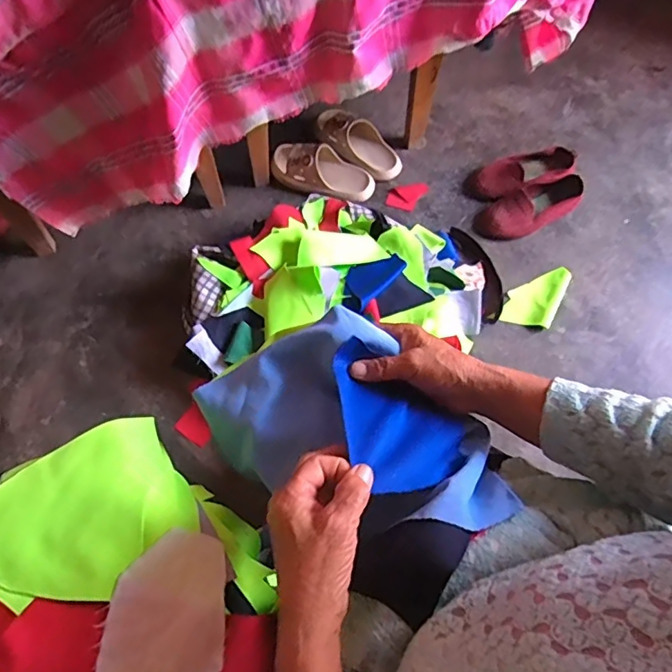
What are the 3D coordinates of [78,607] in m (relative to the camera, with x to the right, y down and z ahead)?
(-0.195, 0.205, 0.403)

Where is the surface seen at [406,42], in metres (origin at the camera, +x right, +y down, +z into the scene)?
(0.102, -0.422, 0.765)

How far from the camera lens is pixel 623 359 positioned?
38.25 inches

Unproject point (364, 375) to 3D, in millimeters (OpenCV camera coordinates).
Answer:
(25, 35, 467)

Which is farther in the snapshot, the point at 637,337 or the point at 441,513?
the point at 637,337

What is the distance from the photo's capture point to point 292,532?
13.51 inches

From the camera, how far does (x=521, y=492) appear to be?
1.416ft

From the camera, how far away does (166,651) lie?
0.391 m

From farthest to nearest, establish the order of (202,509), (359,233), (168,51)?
(359,233) → (168,51) → (202,509)

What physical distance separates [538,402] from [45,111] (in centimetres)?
77.9

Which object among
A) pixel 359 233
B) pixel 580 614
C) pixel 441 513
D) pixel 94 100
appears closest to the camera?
pixel 580 614

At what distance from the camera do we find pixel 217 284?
92.1 cm

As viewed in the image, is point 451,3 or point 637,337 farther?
point 637,337

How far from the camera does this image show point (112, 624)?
397mm

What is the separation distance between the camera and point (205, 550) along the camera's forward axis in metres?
0.420

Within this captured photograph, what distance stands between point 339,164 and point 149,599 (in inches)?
35.74

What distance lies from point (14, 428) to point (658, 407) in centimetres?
93.5

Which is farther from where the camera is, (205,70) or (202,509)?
(205,70)

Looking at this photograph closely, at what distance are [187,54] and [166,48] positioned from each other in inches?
1.21

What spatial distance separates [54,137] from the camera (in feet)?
2.656

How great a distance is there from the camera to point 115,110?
2.565 ft

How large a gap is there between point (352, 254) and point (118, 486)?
23.63 inches

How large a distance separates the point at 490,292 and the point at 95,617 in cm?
81.9
